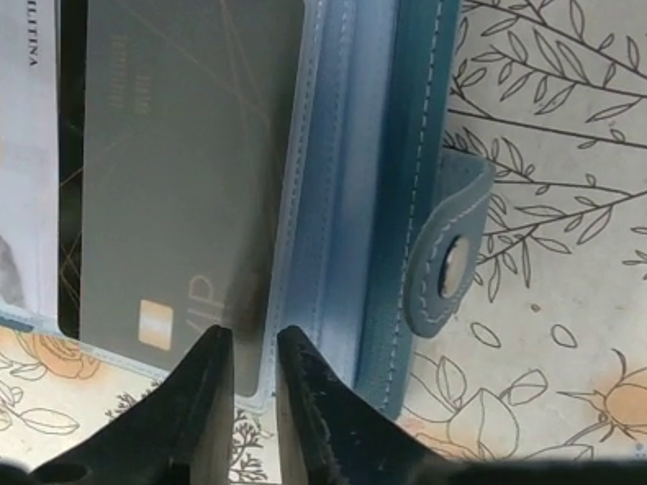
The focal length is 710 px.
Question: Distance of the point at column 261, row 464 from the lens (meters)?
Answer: roughly 0.183 meters

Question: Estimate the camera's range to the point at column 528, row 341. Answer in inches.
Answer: roughly 6.0 inches

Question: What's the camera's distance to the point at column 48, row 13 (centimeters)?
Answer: roughly 14.7 centimeters

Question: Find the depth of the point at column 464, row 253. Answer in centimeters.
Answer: roughly 14.8 centimeters

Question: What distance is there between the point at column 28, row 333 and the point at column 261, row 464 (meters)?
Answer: roughly 0.075 meters

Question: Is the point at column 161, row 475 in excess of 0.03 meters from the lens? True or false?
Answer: true

